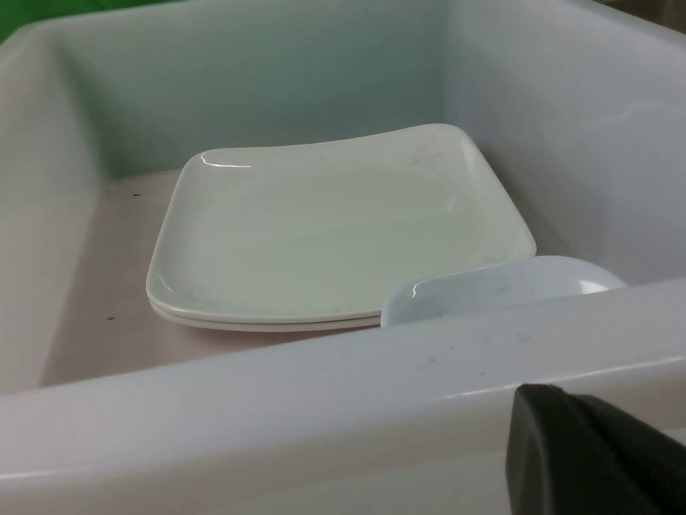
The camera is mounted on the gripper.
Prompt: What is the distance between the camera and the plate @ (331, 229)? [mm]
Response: It's about 458 millimeters away.

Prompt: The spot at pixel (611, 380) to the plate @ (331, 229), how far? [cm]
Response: That's roughly 32.0 centimeters.

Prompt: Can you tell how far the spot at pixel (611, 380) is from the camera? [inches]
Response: 5.9 inches from the camera.

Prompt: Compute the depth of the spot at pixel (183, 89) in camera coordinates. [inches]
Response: Roughly 22.3 inches.

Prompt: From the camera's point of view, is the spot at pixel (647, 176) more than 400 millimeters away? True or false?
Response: False.

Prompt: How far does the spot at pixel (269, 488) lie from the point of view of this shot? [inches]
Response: About 5.7 inches from the camera.

